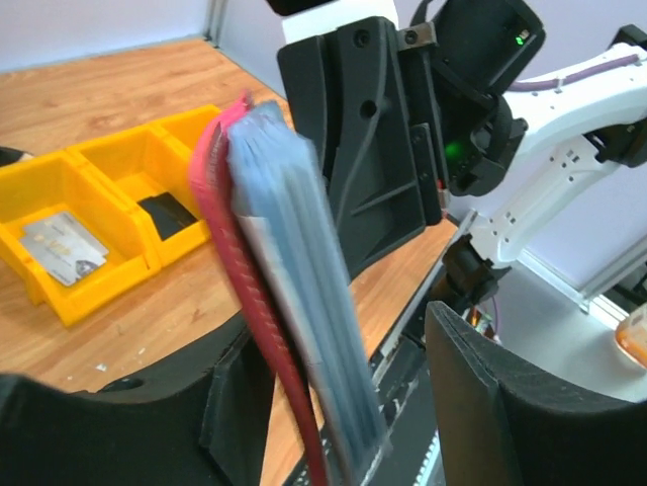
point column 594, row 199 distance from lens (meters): 0.769
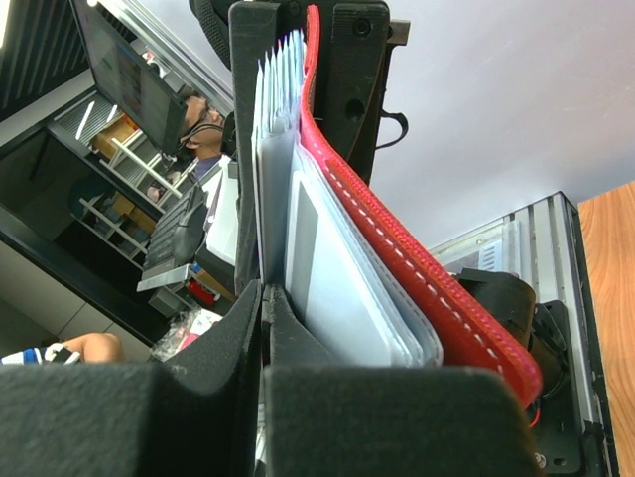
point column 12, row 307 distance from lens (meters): 3.889
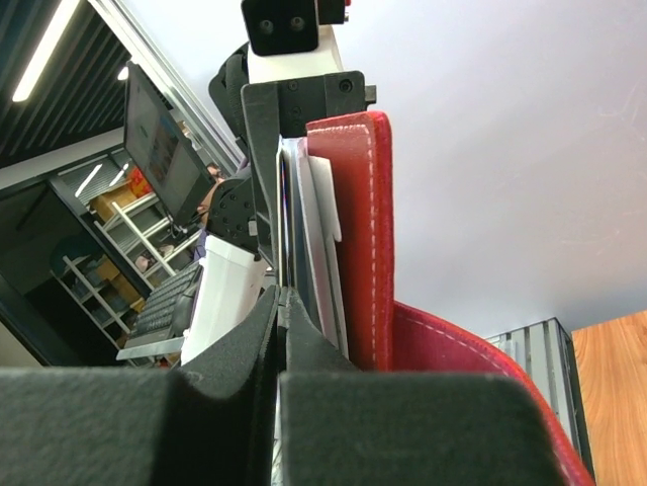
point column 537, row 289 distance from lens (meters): 0.677
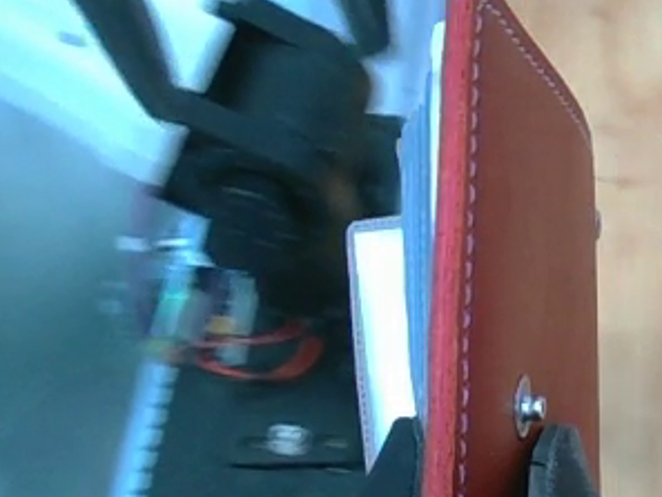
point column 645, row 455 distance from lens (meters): 0.387
